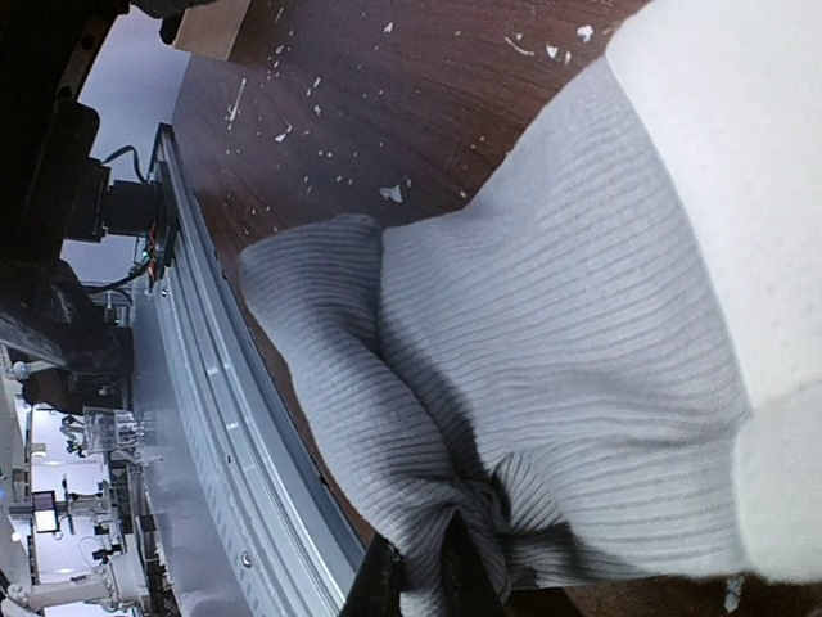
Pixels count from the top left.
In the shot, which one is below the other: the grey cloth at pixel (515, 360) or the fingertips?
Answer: In the shot, the fingertips are below the grey cloth at pixel (515, 360).
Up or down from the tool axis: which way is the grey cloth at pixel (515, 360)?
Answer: Shift up.
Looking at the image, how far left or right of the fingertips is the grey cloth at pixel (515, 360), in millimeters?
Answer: About 17 mm to the right, I think.
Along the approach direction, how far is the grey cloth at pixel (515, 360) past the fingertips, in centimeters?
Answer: 0.6 cm more.
